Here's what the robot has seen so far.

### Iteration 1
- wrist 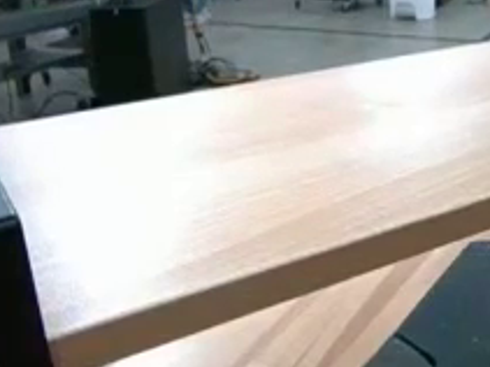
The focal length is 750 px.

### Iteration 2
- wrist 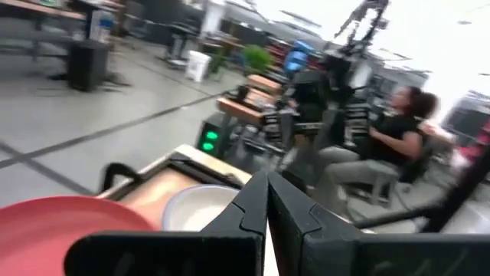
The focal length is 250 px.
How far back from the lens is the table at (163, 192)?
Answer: About 65.7 cm.
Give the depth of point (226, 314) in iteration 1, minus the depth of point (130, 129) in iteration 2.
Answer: -247.8 cm.
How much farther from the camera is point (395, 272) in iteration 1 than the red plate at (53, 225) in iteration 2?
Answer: 21.0 cm.
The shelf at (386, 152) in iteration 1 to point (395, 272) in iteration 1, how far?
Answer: About 21.0 cm.
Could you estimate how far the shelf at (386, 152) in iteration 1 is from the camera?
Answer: About 30.7 cm.
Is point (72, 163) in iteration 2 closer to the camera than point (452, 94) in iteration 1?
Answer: No.
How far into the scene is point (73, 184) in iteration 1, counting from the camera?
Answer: About 30.5 cm.
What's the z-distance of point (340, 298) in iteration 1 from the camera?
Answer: About 48.1 cm.
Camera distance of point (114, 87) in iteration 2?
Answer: About 359.5 cm.
